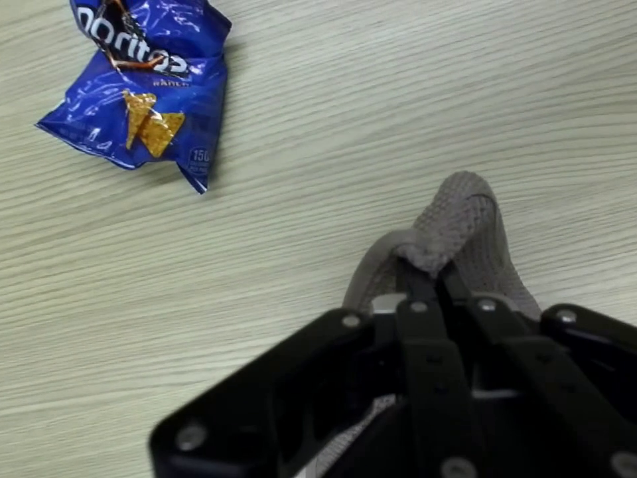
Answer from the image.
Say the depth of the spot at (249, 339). The spot at (249, 339) sits about 36.8 centimeters away.
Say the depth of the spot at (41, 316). The spot at (41, 316) sits about 39.3 centimeters away.
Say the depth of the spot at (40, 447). The spot at (40, 447) sits about 39.5 centimeters away.
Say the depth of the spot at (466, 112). The spot at (466, 112) sits about 34.2 centimeters away.
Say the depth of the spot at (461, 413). The spot at (461, 413) sits about 7.9 centimeters away.
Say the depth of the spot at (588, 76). The spot at (588, 76) sits about 32.9 centimeters away.
